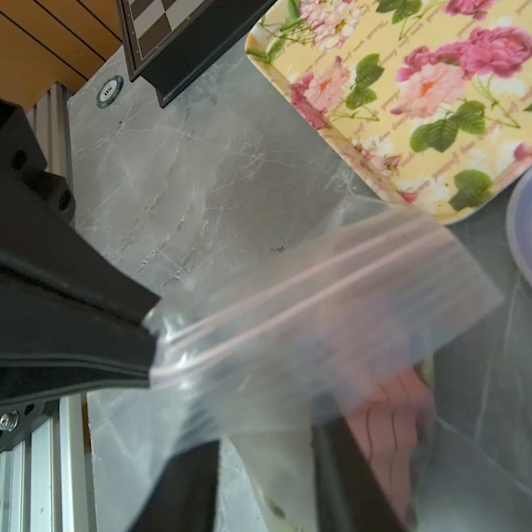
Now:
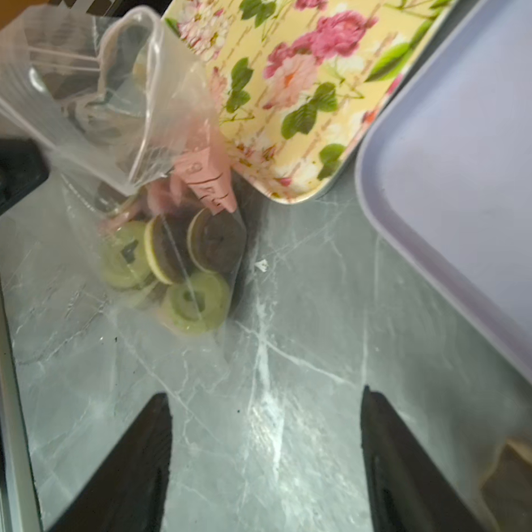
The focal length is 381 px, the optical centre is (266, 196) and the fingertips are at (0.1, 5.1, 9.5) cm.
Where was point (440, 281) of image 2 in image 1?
out of view
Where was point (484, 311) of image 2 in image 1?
out of view
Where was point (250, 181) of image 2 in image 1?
[372, 186]
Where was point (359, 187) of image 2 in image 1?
[511, 228]
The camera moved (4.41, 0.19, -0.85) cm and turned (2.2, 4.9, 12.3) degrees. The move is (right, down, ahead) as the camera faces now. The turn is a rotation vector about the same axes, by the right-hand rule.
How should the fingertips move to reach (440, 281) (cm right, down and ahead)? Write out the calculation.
Match in image 1: out of view, so can't triangulate
Estimated depth ≈ 13.9 cm
Right of the camera ≈ 6.4 cm
Down from the camera ≈ 2.9 cm
Offset = (right, down, depth) − fingertips = (6.4, 2.9, 13.9) − (0.1, 5.1, 9.5) = (6.3, -2.2, 4.4) cm
Between the fingers? no
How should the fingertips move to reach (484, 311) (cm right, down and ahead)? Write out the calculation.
Match in image 1: out of view, so can't triangulate
Estimated depth ≈ 13.6 cm
Right of the camera ≈ 7.8 cm
Down from the camera ≈ 3.9 cm
Offset = (right, down, depth) − fingertips = (7.8, 3.9, 13.6) − (0.1, 5.1, 9.5) = (7.7, -1.2, 4.1) cm
Between the fingers? no
